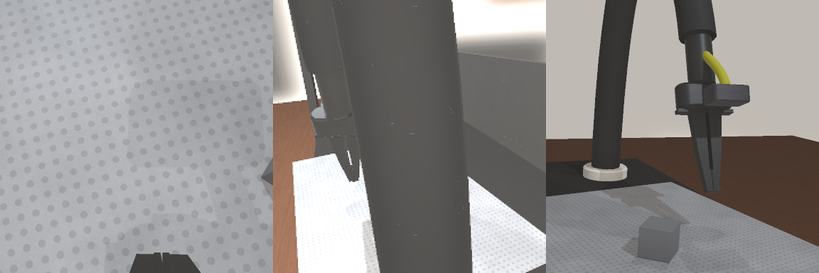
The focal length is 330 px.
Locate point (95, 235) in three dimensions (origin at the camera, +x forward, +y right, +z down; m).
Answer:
(0.179, -0.022, 0.054)

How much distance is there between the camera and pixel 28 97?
8.02 inches

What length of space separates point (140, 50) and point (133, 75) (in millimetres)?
18

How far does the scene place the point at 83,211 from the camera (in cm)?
18.3

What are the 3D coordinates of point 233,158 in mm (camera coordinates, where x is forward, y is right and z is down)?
(191, 56, 13)

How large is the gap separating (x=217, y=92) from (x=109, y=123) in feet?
0.227

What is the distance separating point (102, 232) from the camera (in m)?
0.179

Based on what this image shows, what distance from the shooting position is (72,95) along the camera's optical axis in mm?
204

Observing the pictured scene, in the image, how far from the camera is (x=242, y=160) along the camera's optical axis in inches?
7.50

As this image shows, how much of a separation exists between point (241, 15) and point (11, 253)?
0.203m

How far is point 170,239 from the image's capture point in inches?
6.99

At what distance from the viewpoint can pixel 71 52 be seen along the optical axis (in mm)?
213

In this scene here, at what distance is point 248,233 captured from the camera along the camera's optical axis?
17.8 centimetres

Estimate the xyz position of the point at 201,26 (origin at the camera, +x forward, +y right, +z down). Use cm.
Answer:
(21.8, 4.3, -7.3)

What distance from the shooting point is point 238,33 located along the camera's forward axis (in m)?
0.217
